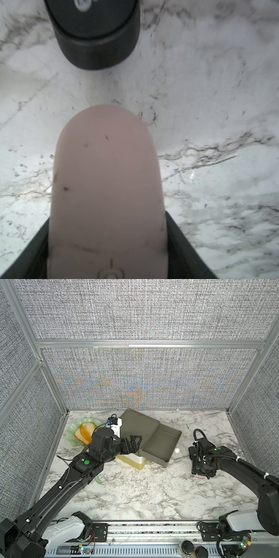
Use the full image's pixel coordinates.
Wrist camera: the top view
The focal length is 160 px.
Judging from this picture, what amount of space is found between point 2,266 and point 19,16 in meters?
0.223

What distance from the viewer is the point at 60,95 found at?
11.6 centimetres

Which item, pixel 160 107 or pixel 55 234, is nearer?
pixel 55 234

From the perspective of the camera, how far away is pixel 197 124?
0.487 feet

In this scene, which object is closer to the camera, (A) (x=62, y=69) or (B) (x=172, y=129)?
(A) (x=62, y=69)

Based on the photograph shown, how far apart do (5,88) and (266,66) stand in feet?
0.693

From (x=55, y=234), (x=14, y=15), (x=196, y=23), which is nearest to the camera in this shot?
(x=55, y=234)

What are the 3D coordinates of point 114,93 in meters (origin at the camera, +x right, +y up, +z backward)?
(-0.021, 0.035, -0.125)

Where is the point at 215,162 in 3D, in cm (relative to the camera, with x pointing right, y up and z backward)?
(6.7, -1.9, -16.2)

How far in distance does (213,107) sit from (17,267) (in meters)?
0.162

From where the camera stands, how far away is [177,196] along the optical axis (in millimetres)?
163

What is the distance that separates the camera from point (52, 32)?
0.104m

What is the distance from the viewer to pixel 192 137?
15.0cm

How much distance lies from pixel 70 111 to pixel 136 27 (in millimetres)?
74

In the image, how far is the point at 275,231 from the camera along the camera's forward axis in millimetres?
198

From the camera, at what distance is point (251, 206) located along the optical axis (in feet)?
0.602

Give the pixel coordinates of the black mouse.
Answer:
[95,36]

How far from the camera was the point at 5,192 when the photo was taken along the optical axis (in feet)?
0.405

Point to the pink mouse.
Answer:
(104, 181)
